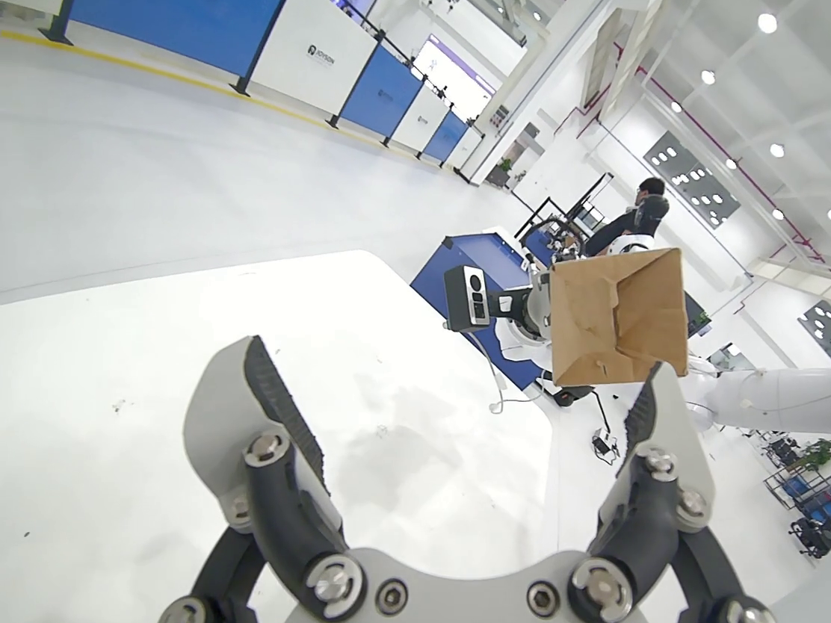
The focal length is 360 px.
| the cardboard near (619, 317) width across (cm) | 8.1 |
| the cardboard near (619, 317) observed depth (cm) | 22.7 |
